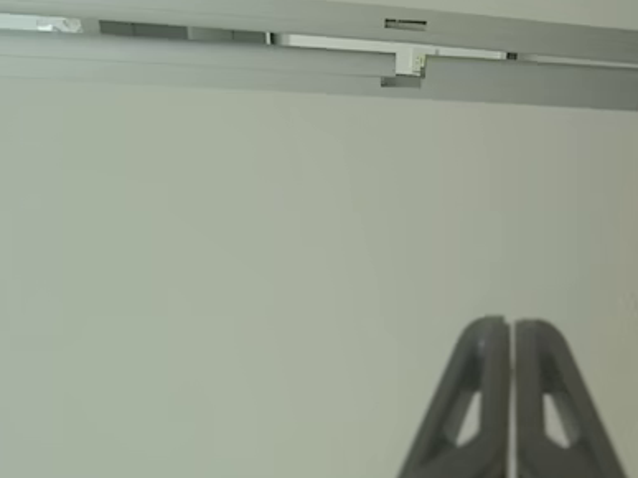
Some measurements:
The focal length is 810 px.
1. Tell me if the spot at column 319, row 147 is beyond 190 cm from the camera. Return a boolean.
false
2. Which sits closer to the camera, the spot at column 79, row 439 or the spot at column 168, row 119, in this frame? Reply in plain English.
Of the two, the spot at column 79, row 439 and the spot at column 168, row 119, the one nearest the camera is the spot at column 168, row 119.
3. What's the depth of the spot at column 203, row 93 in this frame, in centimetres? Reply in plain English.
The scene depth at the spot at column 203, row 93 is 75 cm.
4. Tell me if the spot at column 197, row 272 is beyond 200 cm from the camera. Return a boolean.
false
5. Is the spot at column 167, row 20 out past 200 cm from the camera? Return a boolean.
false
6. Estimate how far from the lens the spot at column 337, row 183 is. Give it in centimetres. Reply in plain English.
In this image, the depth of the spot at column 337, row 183 is roughly 78 cm.
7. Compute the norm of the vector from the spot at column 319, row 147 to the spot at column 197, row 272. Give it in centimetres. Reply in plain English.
Measured point to point, the spot at column 319, row 147 and the spot at column 197, row 272 are 19 cm apart.
